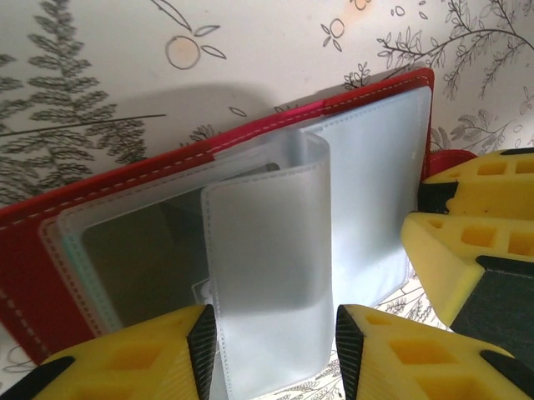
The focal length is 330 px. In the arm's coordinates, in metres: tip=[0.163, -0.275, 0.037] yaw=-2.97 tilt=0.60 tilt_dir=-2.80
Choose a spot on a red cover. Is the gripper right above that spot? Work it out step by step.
Red cover: at (39, 312)
Spot straight below the gripper: (265, 309)
Error right in the image ≈ -0.056 m
Error up in the image ≈ 0.013 m
Image right, in the arm's axes = (cos(yaw), sin(yaw)) = (cos(-2.97), sin(-2.97)) = (-0.985, -0.171)
Image up, in the arm's axes = (-sin(yaw), cos(yaw)) = (0.171, -0.985)
Move = error right × image right + error up × image up = -0.056 × (-0.985, -0.171) + 0.013 × (0.171, -0.985) = (0.057, -0.003) m
New position = tip + move = (0.163, -0.275) + (0.057, -0.003) = (0.220, -0.278) m
Length of the move = √(0.057² + (-0.003)²) = 0.057 m
Lined up (within 0.02 m)? 0.057 ≥ 0.02, so no
